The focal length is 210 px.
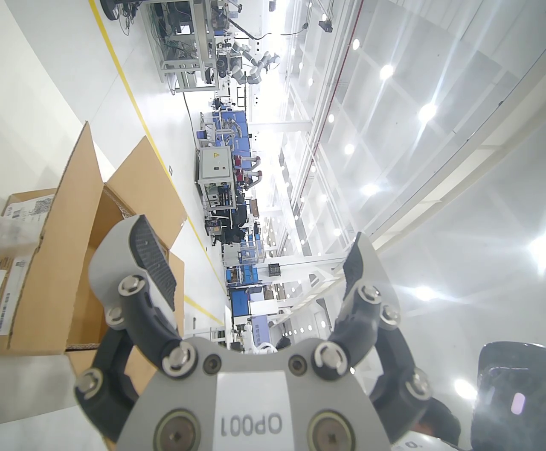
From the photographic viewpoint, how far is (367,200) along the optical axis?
15.201ft

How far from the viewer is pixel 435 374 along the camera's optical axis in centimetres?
304.2

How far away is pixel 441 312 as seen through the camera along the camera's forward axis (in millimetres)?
3020

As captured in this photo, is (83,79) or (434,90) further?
(434,90)

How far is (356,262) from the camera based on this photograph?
10.7cm

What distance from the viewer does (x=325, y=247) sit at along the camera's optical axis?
6563 mm

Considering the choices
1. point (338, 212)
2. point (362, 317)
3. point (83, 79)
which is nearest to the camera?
point (362, 317)

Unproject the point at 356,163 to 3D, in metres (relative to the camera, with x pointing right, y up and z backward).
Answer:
(2.384, 1.492, -4.971)

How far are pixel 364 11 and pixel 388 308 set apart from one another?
630.8 centimetres

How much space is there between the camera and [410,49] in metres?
3.135

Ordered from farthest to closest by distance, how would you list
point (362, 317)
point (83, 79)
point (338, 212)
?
point (338, 212), point (83, 79), point (362, 317)

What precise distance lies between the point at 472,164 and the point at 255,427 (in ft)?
11.564

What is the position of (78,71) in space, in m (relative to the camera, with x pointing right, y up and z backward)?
(-1.159, 0.974, -1.174)

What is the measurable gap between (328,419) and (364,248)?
0.079 metres

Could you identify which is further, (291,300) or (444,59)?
(291,300)

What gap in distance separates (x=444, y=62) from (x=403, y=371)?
4.305 m

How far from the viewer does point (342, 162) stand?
549.8 cm

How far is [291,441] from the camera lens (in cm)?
5.2

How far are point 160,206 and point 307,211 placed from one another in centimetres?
705.3

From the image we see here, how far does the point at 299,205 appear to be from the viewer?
743.3 centimetres

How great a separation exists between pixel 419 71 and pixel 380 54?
117.9 centimetres

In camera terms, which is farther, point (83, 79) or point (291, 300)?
point (291, 300)

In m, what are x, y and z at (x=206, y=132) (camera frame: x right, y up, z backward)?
(-1.438, 2.441, -5.387)
